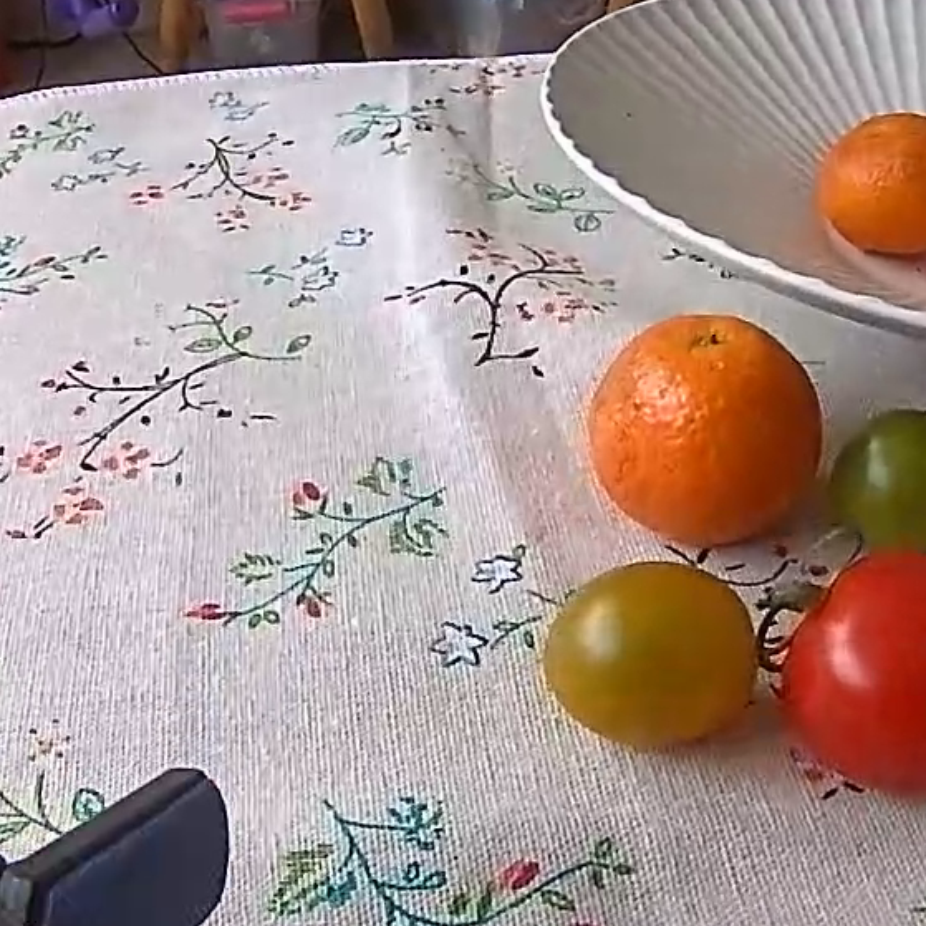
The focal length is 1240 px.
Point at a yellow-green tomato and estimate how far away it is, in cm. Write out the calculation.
Location: (655, 660)
Endpoints: (544, 654), (756, 654)
Size in pixels = 756 - 544 = 212 px
Real size ≈ 3.1 cm
Distance from the camera = focal length · real size / size in pixels = 1240 · 3.1 / 212 = 18.1 cm
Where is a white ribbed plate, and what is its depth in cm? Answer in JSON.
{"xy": [701, 106], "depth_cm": 31.0}
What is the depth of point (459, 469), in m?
0.232
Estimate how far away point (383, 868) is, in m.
0.166
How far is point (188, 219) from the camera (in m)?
0.304
